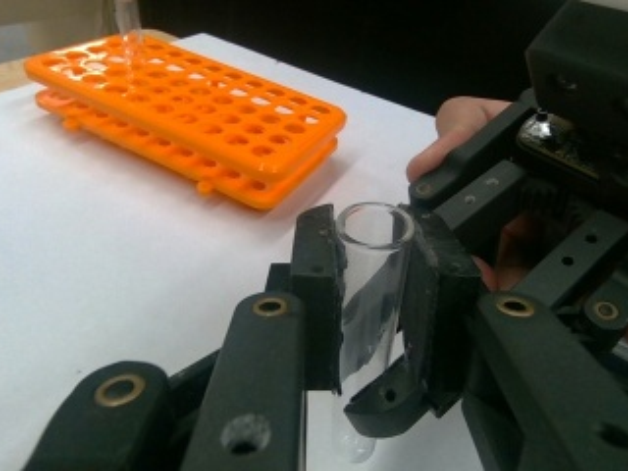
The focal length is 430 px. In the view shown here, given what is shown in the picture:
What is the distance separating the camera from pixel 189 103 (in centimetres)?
34.1

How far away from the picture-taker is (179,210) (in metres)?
0.31

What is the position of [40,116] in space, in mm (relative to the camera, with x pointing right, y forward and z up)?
(-240, 375, 104)

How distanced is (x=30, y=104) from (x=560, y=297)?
44.5 centimetres

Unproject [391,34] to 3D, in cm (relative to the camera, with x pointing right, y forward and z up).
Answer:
(18.7, 101.9, 48.4)

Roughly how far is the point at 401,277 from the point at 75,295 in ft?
0.72

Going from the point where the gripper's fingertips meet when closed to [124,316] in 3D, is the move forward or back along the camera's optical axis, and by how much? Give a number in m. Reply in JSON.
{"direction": "forward", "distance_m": 0.128}

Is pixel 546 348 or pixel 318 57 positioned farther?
pixel 318 57

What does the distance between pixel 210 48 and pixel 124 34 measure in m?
0.25

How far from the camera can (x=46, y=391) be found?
203mm

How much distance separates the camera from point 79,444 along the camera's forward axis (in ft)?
0.17

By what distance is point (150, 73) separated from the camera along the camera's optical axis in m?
0.36

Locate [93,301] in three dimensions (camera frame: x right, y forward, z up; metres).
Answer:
(-0.125, 0.244, -0.037)

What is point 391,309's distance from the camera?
0.310ft

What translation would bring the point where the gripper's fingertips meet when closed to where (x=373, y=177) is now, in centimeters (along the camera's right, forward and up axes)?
(4.2, 27.1, 5.4)

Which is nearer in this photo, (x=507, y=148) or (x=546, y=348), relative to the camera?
(x=546, y=348)

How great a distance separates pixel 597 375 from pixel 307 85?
1.619ft

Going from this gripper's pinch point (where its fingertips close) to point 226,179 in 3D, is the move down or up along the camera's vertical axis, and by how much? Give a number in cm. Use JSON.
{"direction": "up", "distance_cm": 4.3}

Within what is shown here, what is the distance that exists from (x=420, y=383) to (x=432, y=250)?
0.03 meters

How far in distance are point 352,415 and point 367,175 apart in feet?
1.02

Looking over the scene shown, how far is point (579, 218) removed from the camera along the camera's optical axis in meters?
0.13

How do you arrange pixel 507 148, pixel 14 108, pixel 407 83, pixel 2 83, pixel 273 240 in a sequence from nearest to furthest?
pixel 507 148
pixel 273 240
pixel 14 108
pixel 2 83
pixel 407 83

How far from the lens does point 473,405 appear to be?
0.08m

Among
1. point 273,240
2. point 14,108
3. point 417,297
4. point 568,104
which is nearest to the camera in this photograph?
point 417,297

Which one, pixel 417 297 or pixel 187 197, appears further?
pixel 187 197

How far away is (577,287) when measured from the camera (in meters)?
0.11

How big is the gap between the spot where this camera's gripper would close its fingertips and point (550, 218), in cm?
7.2
